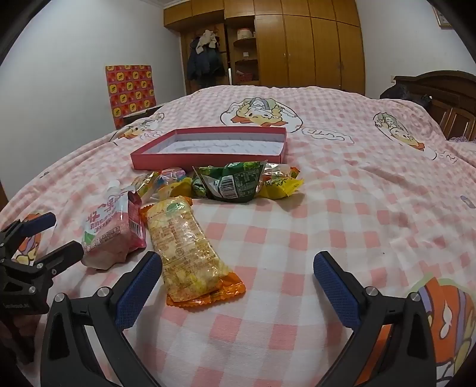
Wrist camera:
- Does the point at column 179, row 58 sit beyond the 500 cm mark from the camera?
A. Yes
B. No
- B.
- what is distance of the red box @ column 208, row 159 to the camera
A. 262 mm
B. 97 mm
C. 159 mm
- A.
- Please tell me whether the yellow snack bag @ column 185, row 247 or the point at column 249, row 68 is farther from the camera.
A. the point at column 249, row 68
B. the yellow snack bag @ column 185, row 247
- A.
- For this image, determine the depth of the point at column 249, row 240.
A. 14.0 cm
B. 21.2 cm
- A.
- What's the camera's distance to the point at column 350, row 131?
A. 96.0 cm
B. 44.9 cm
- B.
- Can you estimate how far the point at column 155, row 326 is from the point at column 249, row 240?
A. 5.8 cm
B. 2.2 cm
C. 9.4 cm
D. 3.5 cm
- C.
